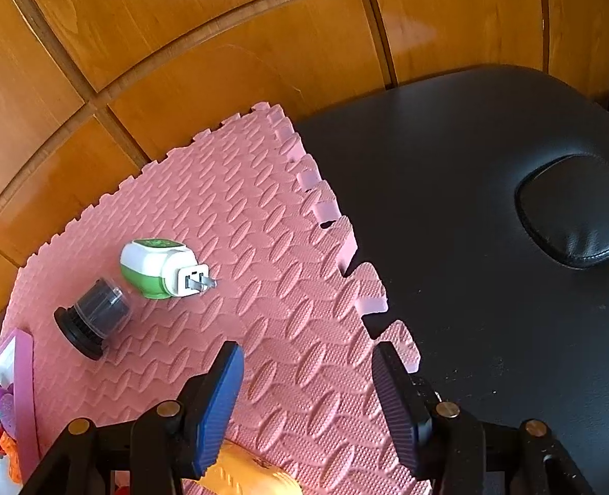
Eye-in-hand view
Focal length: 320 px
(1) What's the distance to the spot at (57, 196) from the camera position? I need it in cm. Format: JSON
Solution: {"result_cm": 39.1}
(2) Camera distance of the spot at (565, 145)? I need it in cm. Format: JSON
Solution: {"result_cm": 23.3}
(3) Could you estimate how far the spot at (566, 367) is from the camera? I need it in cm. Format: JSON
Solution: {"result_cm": 13.5}
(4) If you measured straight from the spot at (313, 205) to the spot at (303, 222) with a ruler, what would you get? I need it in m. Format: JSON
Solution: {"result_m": 0.018}
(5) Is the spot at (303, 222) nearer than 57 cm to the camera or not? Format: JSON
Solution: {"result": true}
